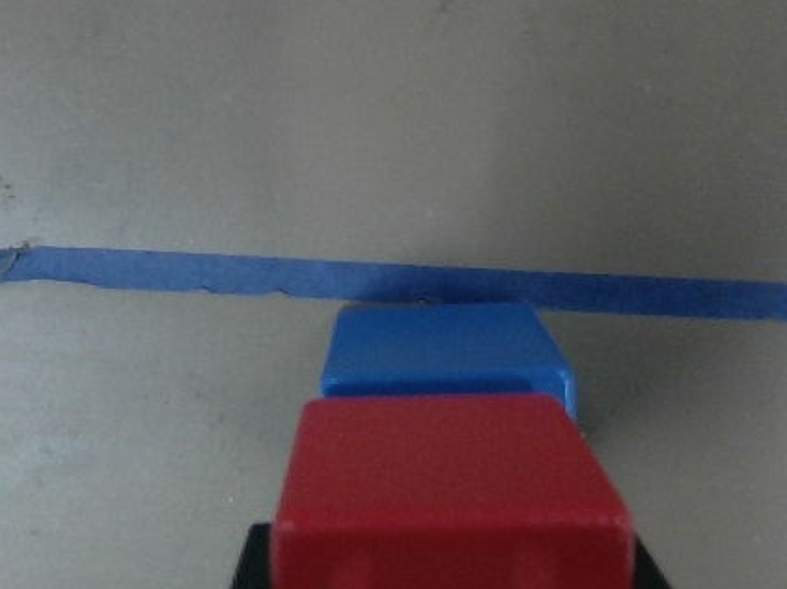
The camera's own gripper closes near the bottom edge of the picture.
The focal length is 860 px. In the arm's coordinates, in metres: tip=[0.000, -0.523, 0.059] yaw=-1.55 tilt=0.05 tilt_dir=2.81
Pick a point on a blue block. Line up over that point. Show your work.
Blue block: pixel (413, 349)
Going straight down, the gripper lands at: (438, 573)
Offset right in the picture ≈ -0.003 m
Offset up in the picture ≈ 0.035 m
Picture right, in the arm's axes = (cos(yaw), sin(yaw)) = (cos(-1.55), sin(-1.55)) = (0.021, -1.000)
Picture up, in the arm's axes = (-sin(yaw), cos(yaw)) = (1.000, 0.021)
Move = offset right · picture right + offset up · picture up = -0.003 · (0.021, -1.000) + 0.035 · (1.000, 0.021) = (0.035, 0.004) m
Goal = tip + move = (0.000, -0.523) + (0.035, 0.004) = (0.035, -0.519) m
Distance to move = √(0.035² + 0.004²) = 0.035 m
Lined up already (within 0.02 m)? 0.035 ≥ 0.02, so no
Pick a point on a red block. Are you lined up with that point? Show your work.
Red block: pixel (454, 543)
Going straight down, the gripper lands at: (438, 573)
Offset right in the picture ≈ 0.001 m
Offset up in the picture ≈ 0.025 m
Picture right, in the arm's axes = (cos(yaw), sin(yaw)) = (cos(-1.55), sin(-1.55)) = (0.021, -1.000)
Picture up, in the arm's axes = (-sin(yaw), cos(yaw)) = (1.000, 0.021)
Move = offset right · picture right + offset up · picture up = 0.001 · (0.021, -1.000) + 0.025 · (1.000, 0.021) = (0.025, 0.000) m
Goal = tip + move = (0.000, -0.523) + (0.025, 0.000) = (0.025, -0.523) m
Distance to move = √(0.025² + 0.000²) = 0.025 m
Lined up (within 0.02 m)? 0.025 ≥ 0.02, so no
